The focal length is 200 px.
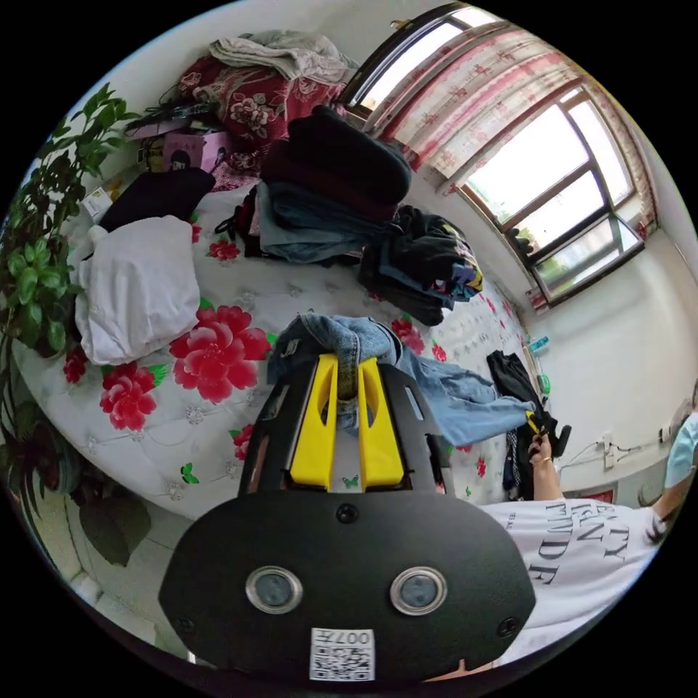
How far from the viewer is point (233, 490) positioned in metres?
0.29

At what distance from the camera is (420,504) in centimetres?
4.8

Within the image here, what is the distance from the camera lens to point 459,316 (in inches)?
40.10

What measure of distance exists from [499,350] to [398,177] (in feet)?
4.36

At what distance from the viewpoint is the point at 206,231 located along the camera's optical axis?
442 mm

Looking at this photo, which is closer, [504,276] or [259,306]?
[259,306]

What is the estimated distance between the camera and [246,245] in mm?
477

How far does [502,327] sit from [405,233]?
4.705 feet

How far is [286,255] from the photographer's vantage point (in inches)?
20.16

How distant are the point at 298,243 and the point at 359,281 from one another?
25.5 centimetres

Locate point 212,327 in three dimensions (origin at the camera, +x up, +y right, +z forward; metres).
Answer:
(0.057, -0.304, 0.381)

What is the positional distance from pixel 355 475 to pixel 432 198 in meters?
2.01

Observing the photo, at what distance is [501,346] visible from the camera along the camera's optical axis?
127.5 cm

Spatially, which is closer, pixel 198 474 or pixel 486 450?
pixel 198 474

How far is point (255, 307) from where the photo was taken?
0.45 m

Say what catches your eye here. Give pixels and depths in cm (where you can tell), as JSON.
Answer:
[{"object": "plant", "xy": [36, 269]}, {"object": "blue jeans", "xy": [436, 389]}, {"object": "flowered bed", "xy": [218, 422], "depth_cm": 32.7}]

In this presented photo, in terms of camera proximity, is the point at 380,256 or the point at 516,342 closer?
the point at 380,256

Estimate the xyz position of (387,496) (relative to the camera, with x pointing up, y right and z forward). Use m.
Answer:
(-0.042, 0.010, 0.051)
